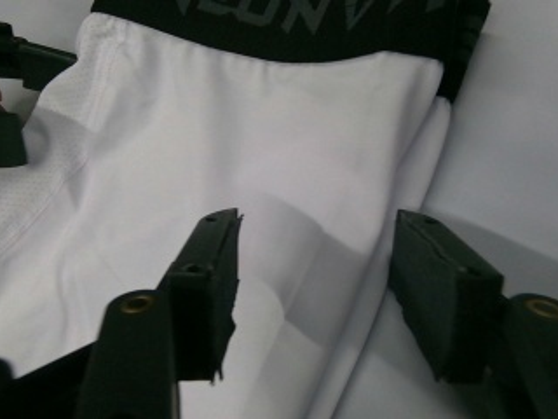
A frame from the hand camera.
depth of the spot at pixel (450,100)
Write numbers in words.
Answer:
Eleven centimetres
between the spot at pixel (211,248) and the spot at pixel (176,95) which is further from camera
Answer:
The spot at pixel (176,95)
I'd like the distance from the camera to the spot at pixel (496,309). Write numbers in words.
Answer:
Six centimetres
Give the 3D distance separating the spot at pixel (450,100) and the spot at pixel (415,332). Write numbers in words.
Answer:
Seven centimetres
